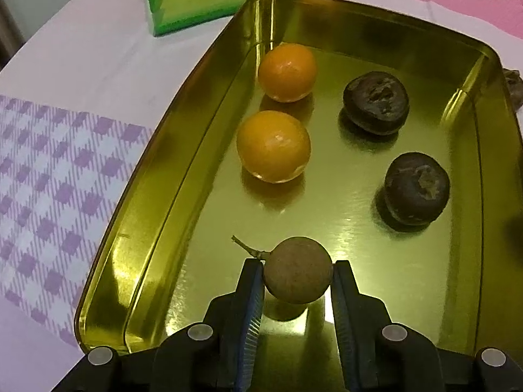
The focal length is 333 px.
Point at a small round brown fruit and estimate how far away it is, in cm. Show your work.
Position in the image: (297, 268)
Opposite edges: (282, 241), (282, 301)
Apparent size = 301 − 241 = 60 px
True size ≈ 2.1 cm
Depth = focal length × true size ÷ apparent size = 333 × 2.1 ÷ 60 = 11.7 cm
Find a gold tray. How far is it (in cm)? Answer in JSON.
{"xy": [505, 119], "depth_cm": 16.5}
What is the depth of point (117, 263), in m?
0.121
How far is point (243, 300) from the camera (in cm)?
9.1
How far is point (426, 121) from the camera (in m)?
0.210
